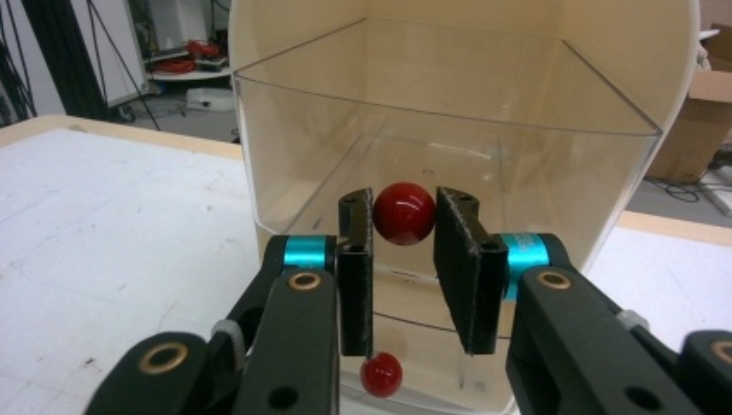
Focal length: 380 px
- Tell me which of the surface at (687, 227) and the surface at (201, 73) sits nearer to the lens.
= surface at (687, 227)
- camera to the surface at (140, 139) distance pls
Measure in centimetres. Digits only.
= 45.9
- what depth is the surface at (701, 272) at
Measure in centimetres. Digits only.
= 30.0
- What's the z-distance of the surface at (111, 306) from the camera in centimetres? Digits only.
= 23.8
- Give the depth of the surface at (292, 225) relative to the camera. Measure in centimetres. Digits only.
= 15.2
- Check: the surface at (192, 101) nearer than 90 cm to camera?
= No
